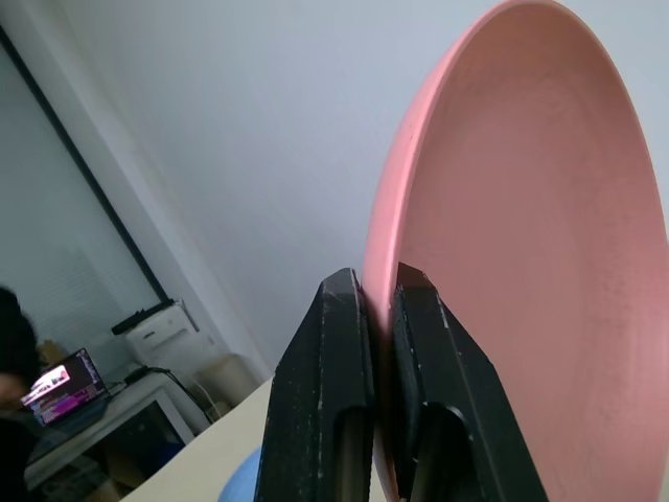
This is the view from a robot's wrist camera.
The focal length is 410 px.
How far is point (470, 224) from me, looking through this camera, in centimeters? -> In camera coordinates, point (470, 224) has a depth of 13.1 cm.
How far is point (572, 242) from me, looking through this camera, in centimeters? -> In camera coordinates, point (572, 242) has a depth of 17.6 cm.
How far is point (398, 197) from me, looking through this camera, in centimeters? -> In camera coordinates, point (398, 197) has a depth of 7.7 cm.
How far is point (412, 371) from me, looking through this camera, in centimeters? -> In camera coordinates, point (412, 371) has a depth of 6.3 cm.
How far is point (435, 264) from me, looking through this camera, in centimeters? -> In camera coordinates, point (435, 264) has a depth of 11.7 cm.
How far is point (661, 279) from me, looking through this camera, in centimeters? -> In camera coordinates, point (661, 279) has a depth of 18.7 cm.
